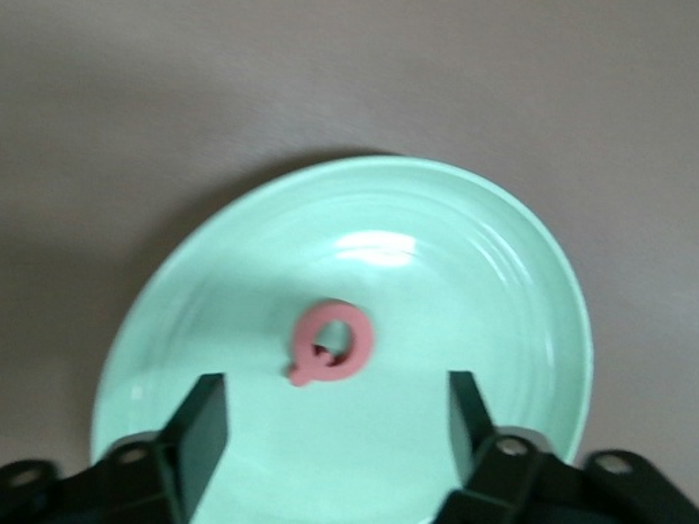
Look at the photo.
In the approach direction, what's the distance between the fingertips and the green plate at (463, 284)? ~2.4 inches
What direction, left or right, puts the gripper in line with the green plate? Right
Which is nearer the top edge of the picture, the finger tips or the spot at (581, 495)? The finger tips
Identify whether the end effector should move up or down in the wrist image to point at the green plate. Up
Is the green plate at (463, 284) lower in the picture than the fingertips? No
